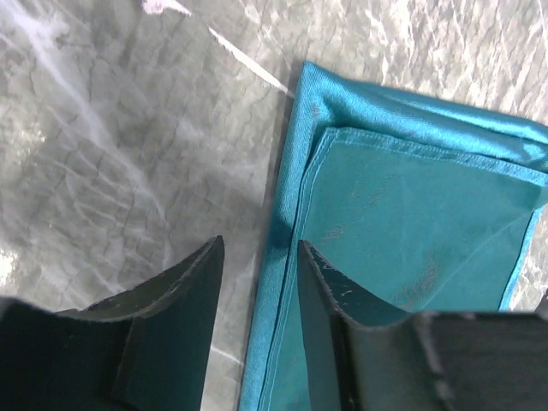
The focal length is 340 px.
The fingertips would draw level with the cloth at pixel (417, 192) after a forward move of 5.3 centimeters.
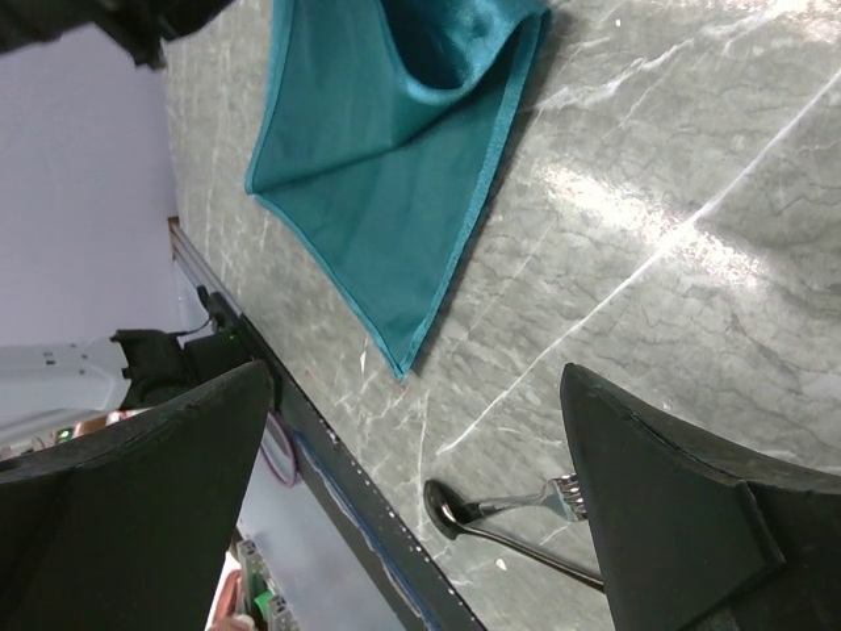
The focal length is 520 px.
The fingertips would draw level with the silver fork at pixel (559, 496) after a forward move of 1.7 centimeters.
